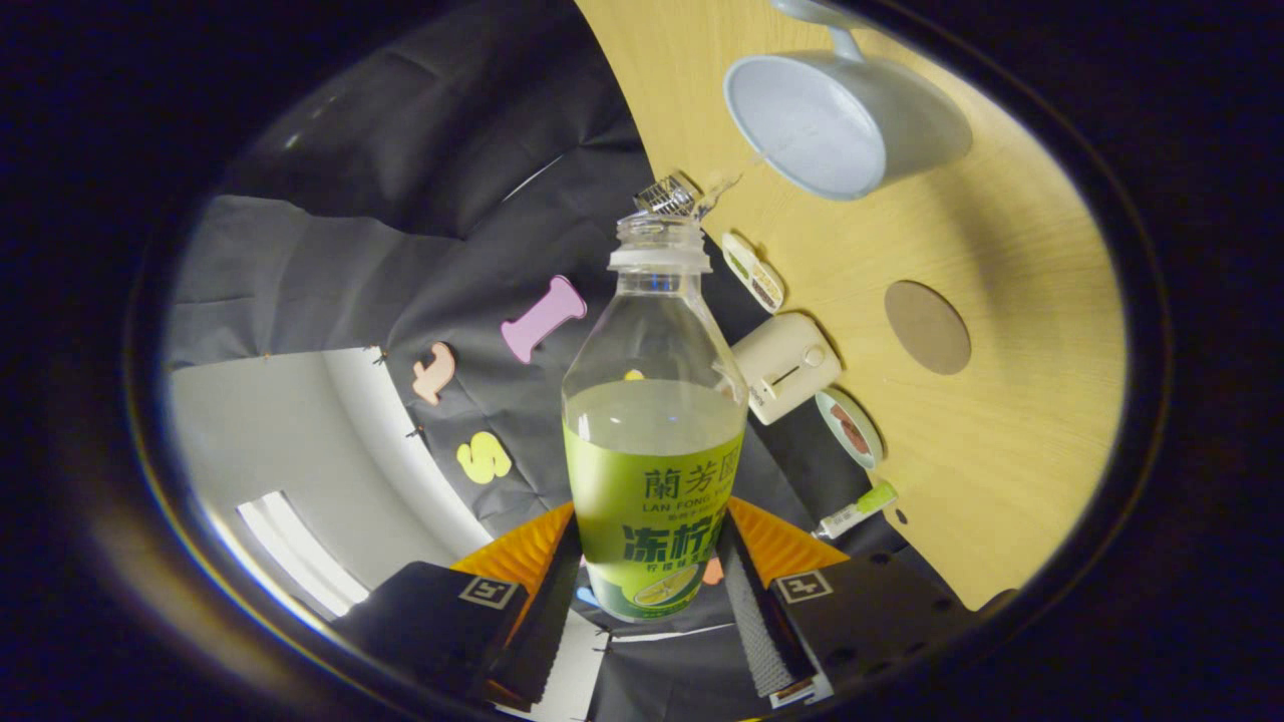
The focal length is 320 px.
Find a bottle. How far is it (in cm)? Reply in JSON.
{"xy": [653, 384], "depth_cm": 8.4}
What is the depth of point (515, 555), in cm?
8.3
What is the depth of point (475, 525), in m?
1.189
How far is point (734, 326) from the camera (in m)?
0.758
